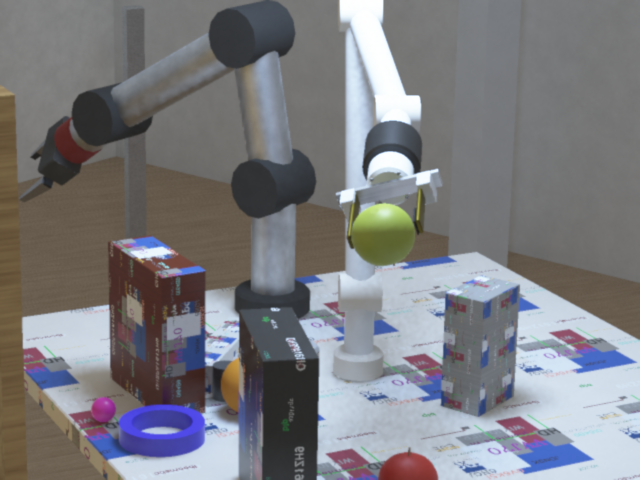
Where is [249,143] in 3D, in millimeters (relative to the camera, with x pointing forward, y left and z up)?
(2615, 102, 140)

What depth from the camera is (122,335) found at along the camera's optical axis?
237.8 cm

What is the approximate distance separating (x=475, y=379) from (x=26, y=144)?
446.4cm

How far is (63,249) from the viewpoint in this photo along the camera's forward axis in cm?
584.3

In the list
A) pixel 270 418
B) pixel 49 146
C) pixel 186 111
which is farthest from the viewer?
pixel 186 111

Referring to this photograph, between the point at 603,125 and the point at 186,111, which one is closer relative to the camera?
the point at 603,125

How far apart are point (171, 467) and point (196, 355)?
0.595 ft

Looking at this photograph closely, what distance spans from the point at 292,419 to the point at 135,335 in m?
0.44

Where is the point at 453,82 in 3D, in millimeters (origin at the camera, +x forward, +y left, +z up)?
(5899, -436, 514)

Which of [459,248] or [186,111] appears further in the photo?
[186,111]

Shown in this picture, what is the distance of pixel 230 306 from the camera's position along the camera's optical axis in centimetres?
271.9

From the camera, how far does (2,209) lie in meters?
1.51

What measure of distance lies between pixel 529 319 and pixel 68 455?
75.52 inches

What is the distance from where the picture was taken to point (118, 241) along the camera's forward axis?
7.800 feet

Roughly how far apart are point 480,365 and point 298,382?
429 millimetres

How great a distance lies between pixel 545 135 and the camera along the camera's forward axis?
5726 millimetres

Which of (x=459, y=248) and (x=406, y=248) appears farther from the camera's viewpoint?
(x=459, y=248)

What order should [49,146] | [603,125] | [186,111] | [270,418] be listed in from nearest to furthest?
[270,418]
[49,146]
[603,125]
[186,111]

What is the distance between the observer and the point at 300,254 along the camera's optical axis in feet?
19.16

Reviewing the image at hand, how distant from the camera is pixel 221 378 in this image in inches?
92.79

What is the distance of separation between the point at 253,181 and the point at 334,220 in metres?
3.60

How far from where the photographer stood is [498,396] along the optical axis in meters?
2.37

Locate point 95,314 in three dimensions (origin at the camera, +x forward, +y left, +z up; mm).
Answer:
(2675, 332, -110)
